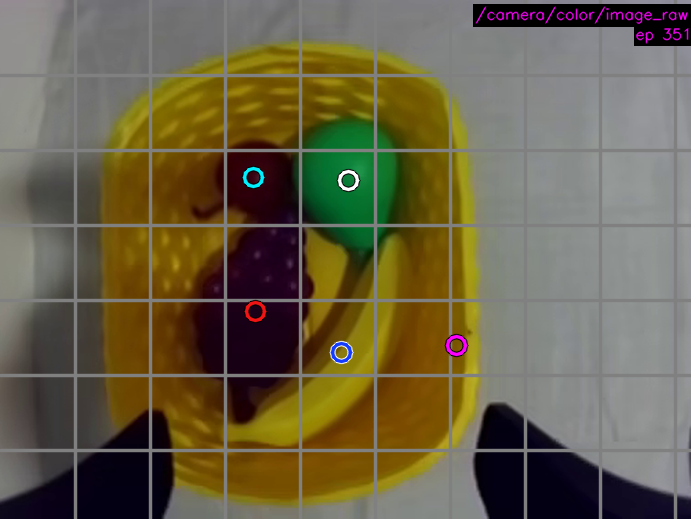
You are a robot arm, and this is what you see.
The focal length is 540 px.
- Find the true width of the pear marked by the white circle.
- 6.1 cm
